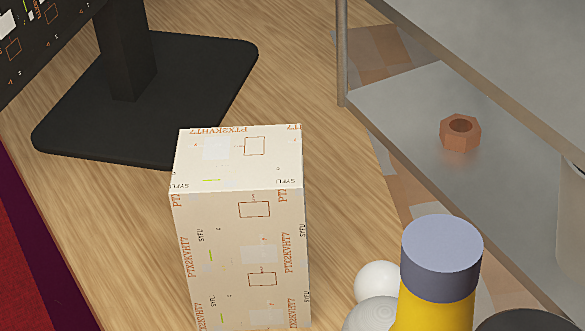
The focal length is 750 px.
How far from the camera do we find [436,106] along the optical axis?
0.707 meters

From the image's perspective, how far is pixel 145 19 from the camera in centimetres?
74.0

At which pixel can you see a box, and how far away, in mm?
(243, 226), 468 mm

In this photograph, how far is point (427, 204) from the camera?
24.57 inches

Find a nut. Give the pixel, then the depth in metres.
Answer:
(460, 133), 0.646 metres

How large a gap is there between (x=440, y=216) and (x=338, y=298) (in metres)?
0.280

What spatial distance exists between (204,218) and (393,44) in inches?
16.81

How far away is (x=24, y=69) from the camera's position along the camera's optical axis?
0.546 metres

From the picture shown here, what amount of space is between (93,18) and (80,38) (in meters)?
0.186

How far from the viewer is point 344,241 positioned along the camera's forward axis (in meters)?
0.597

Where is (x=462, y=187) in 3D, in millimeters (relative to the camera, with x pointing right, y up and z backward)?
(141, -18, -619)

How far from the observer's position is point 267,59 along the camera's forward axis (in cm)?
81.1

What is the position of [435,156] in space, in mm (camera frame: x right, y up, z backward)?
(125, 8, -651)

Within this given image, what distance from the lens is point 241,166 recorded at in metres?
0.465

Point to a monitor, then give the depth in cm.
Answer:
(25,8), 53.7 cm

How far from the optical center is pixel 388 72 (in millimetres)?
779
